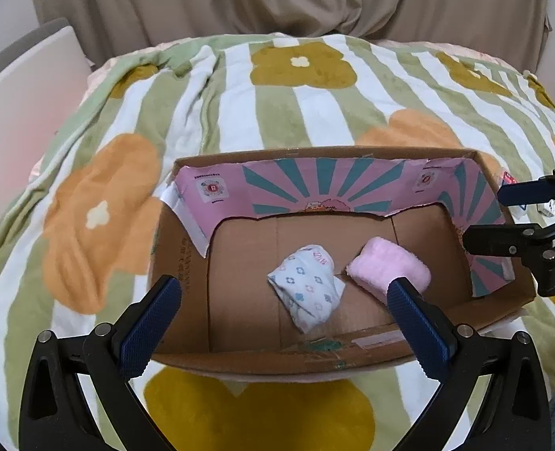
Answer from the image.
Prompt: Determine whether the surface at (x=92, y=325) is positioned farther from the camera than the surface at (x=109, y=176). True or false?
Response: false

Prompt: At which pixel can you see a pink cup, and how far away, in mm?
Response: I can't spot any pink cup.

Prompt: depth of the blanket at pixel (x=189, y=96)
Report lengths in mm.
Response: 405 millimeters

